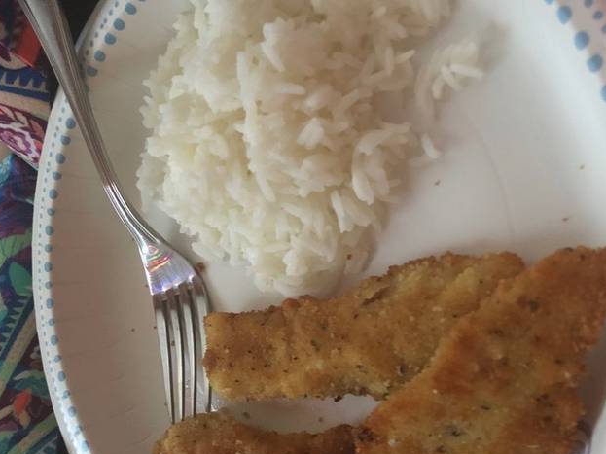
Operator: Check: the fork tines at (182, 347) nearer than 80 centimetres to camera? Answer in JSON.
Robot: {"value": true}
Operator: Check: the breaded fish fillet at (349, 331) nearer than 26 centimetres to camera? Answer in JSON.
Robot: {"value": false}
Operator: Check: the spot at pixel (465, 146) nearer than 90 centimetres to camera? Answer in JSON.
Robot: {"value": true}
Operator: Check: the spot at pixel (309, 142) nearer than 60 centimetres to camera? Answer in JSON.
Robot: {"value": true}
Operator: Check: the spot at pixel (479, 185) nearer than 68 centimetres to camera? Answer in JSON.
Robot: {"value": true}
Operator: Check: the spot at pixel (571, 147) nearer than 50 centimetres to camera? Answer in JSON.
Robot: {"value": true}
